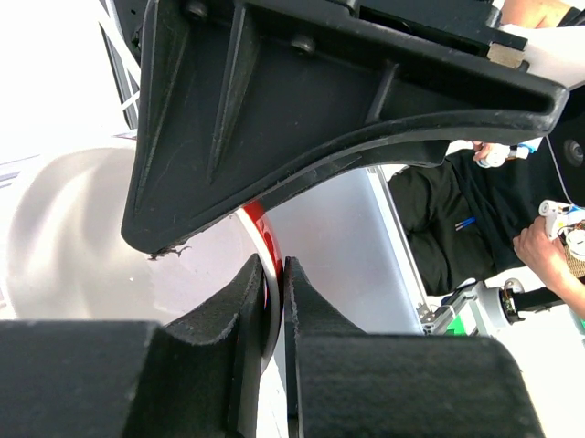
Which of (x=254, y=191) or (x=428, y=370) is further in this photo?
(x=254, y=191)

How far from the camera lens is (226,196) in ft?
0.34

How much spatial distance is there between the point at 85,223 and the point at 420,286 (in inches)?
28.78

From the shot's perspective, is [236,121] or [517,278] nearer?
[236,121]

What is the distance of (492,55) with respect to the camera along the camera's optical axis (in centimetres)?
9.6

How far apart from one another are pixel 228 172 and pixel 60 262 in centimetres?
10.6

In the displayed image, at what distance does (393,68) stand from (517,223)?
40.72 inches

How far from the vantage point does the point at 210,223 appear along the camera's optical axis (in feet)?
0.35

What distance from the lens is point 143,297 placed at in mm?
182

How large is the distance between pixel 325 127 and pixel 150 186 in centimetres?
5.6

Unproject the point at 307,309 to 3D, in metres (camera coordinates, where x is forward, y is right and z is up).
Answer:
(0.089, 0.004, -0.022)

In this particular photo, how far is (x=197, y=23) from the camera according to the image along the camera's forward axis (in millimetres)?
94

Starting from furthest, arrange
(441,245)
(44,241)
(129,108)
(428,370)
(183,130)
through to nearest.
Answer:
(441,245), (129,108), (44,241), (183,130), (428,370)

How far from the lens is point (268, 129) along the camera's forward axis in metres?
0.10

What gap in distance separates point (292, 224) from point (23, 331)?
50.2 centimetres

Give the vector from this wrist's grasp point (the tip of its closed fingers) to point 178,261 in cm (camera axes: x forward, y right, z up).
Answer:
(3.4, -5.2, -0.3)

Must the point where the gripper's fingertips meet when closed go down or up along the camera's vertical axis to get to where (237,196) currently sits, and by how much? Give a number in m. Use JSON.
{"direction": "up", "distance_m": 0.025}

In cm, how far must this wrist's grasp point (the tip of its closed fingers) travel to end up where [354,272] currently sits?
49.0

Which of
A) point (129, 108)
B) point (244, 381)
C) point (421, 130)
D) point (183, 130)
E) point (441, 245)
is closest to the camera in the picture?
point (244, 381)

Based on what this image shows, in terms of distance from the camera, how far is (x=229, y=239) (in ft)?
0.57

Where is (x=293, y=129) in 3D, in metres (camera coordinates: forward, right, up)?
(0.095, 0.001, 0.025)

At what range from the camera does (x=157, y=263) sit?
184 millimetres

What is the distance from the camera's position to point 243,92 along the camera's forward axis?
0.310 feet

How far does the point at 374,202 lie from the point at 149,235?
2.258 ft

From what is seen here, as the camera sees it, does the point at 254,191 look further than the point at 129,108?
No

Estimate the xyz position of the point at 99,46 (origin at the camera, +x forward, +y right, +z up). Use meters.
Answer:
(0.387, -0.210, 0.191)

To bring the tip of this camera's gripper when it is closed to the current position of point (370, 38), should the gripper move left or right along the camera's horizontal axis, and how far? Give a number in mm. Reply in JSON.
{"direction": "right", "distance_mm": 24}
